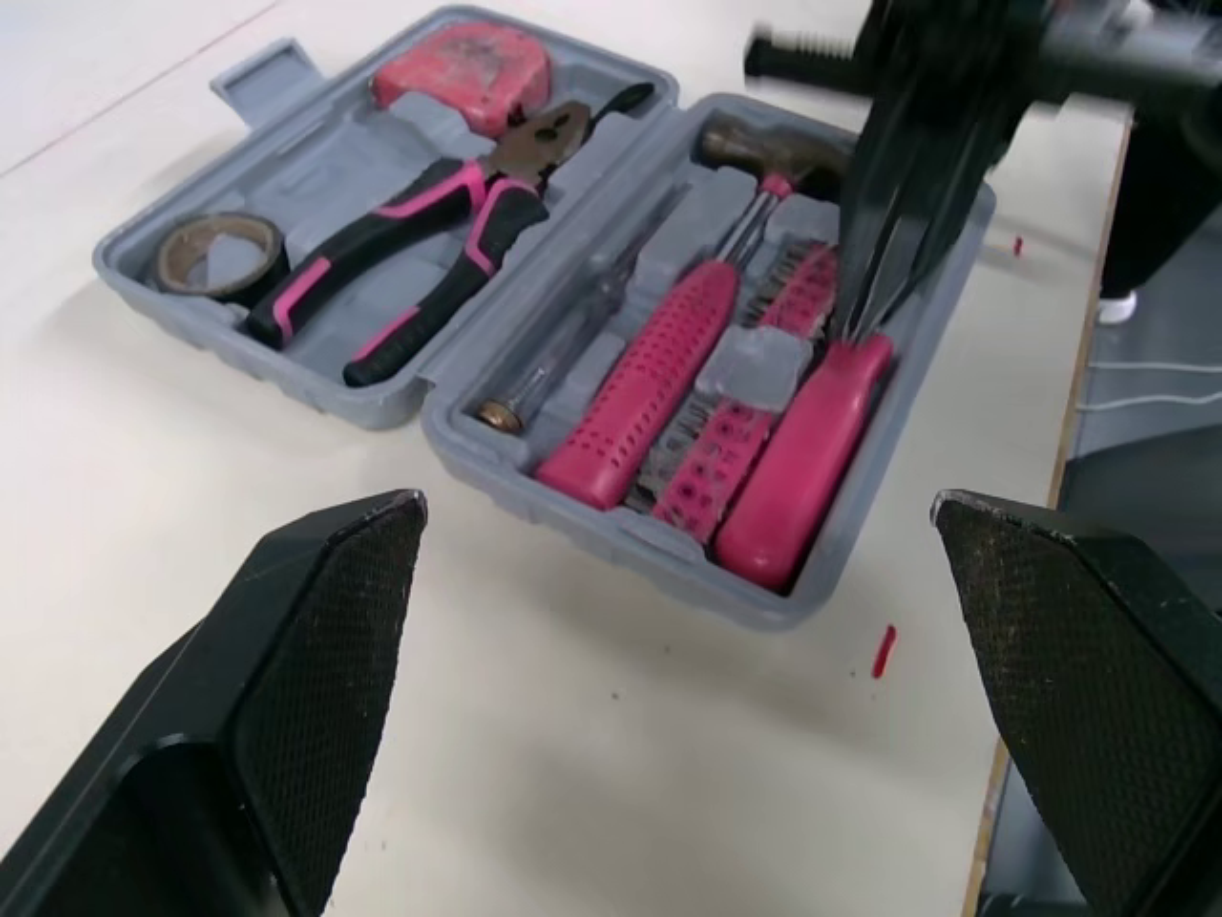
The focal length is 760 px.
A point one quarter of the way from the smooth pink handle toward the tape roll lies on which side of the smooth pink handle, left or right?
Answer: left
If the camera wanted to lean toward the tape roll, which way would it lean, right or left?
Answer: left
